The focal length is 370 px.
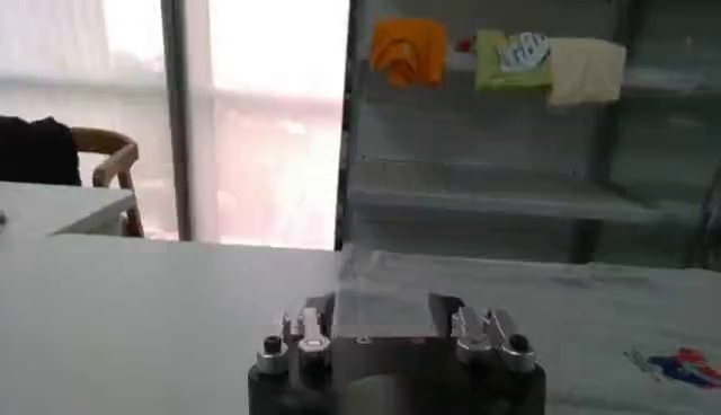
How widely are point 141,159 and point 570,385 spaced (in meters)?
1.770

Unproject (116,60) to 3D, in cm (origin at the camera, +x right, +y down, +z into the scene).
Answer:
(-98.9, -61.3, 148.7)

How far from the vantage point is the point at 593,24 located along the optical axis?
1265 mm

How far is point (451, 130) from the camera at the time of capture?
4.344 feet

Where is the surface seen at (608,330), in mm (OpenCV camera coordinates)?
(238, 114, 355)

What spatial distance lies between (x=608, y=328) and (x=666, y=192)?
97.7 centimetres

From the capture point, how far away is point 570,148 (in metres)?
1.359

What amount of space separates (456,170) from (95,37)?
4.927ft

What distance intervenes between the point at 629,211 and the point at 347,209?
873 millimetres

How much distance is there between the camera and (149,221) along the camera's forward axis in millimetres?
1685

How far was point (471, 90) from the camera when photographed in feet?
4.210

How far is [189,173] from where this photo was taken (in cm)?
160.5

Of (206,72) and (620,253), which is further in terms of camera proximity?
(206,72)

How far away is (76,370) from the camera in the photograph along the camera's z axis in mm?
260

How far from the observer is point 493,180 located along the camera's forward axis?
1.216m

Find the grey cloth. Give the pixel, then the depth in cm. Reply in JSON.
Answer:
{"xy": [383, 293], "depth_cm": 38.8}

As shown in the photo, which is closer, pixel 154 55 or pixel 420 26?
pixel 420 26

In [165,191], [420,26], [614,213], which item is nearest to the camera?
[420,26]
